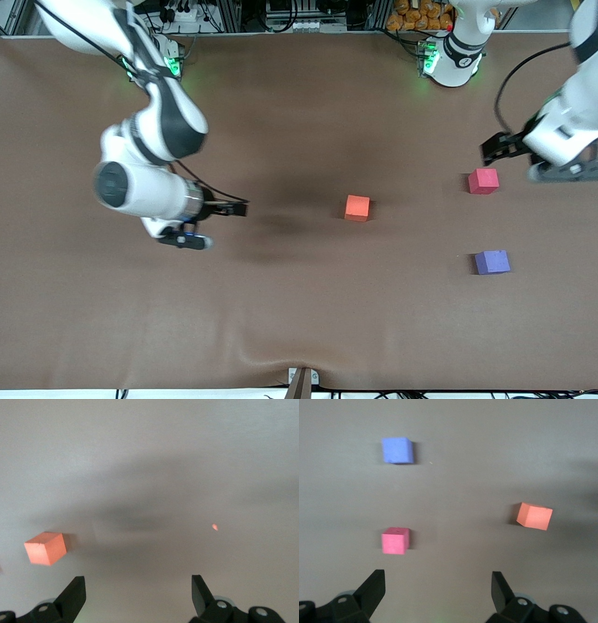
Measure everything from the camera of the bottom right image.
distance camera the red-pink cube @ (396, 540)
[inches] The camera is 19.7 inches from the red-pink cube @ (396, 540).
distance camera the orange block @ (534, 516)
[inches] The camera is 18.9 inches from the orange block @ (534, 516).
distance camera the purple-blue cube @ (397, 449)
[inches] The camera is 17.5 inches from the purple-blue cube @ (397, 449).
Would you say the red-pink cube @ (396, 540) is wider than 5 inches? Nope.
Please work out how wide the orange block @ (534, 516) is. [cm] About 5.9 centimeters, judging by the image.
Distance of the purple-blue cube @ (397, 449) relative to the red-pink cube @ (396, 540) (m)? I'd say 0.240 meters.
